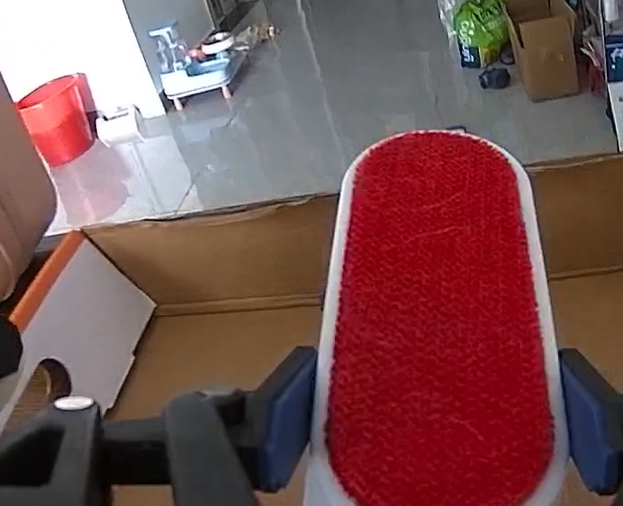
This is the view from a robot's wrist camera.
Operator: What's the spatial distance between the point at (196, 125) and the point at (112, 85) (m)? Leave out the unit.
Robot: 0.46
Operator: Check: the point at (459, 392) nearer than 0.3 metres to camera? (yes/no)
Robot: yes
Operator: How much farther off is the point at (196, 125) than the point at (471, 19) (m)? Leave out the unit.
Robot: 0.46
Operator: Looking at this photo, what's the depth of the point at (179, 91) (m)? Leave out the unit.
Robot: 2.79
Operator: How far off is the point at (99, 266) from whoever took this picture (m)? Leave out the unit.
Robot: 0.38
Operator: Determine whether the point at (23, 483) is positioned farther from the camera than the point at (112, 85). (yes/no)
Robot: no
Operator: How far would I have to move to get from the point at (99, 266) to the point at (459, 392) in a straight line (m)? Leave out the unit.
Robot: 0.30
Operator: Next, the distance between the point at (23, 483) and the point at (179, 91). (Unit: m) Leave out the unit.
Robot: 2.85
